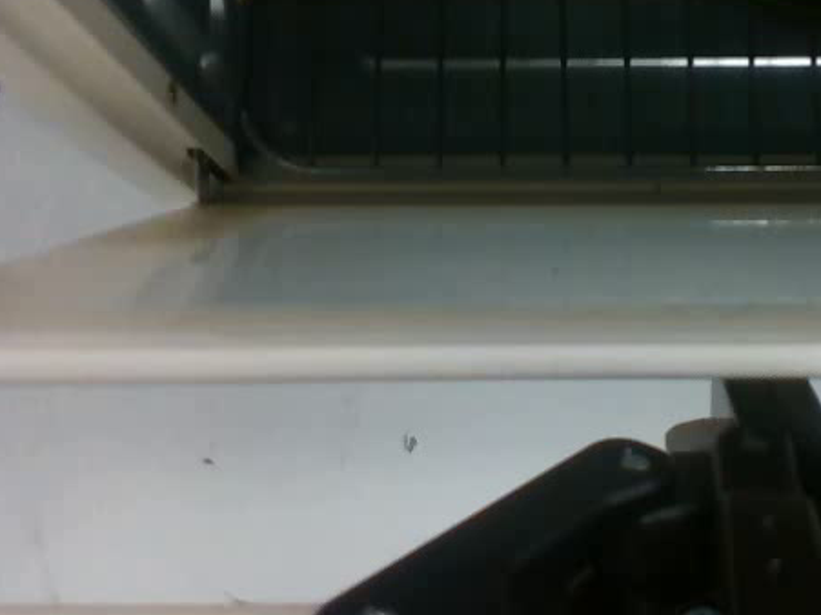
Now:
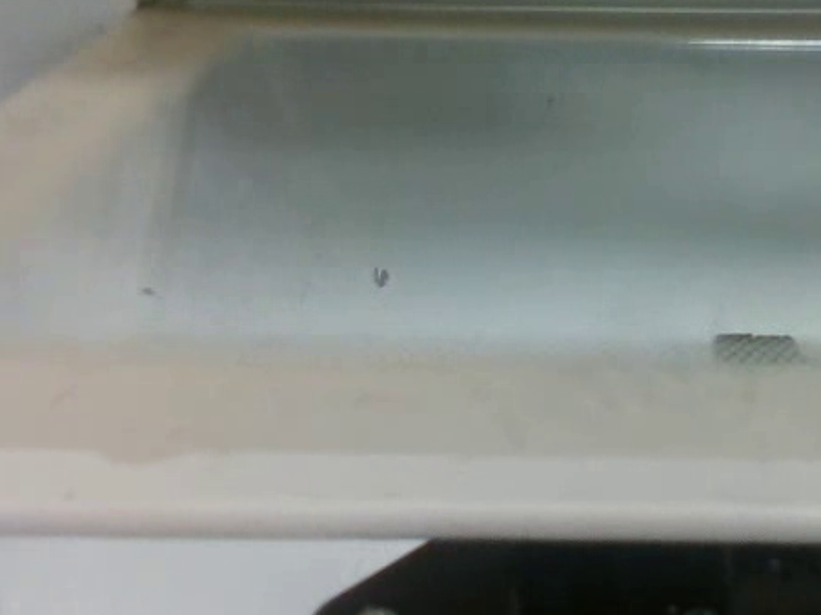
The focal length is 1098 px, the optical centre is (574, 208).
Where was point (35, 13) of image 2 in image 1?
[100, 207]
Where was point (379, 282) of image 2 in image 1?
[408, 451]
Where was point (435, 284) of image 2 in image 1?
[458, 451]
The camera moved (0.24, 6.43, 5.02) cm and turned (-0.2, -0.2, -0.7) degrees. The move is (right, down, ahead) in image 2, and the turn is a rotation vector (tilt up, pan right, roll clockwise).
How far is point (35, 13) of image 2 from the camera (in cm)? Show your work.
Match in image 1: (100, 207)
Lens distortion: small
With the camera's turn undone = (100, 207) rotated by (0.2, 0.2, 0.7) degrees = (105, 197)
Shift in y = 197 - 13 = 184 px
Pixels from centre = 197 - 208 = -11 px
Depth = (focal length · move down - pixels from centre · move ahead) / shift = (1098 · 6.43 - (-11) · 5.02) / 184 = (7060.14 - (-55.22)) / 184 = 7115.36 / 184 = 38.7 cm
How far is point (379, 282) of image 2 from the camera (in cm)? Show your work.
Match in image 1: (408, 451)
Lens distortion: small
With the camera's turn undone = (408, 451) rotated by (0.2, 0.2, 0.7) degrees = (409, 445)
Shift in y = 445 - 282 = 163 px
Pixels from centre = 445 - 208 = 237 px
Depth = (focal length · move down - pixels from centre · move ahead) / shift = (1098 · 6.43 - 237 · 5.02) / 163 = (7060.14 - 1189.74) / 163 = 5870.4 / 163 = 36.0 cm
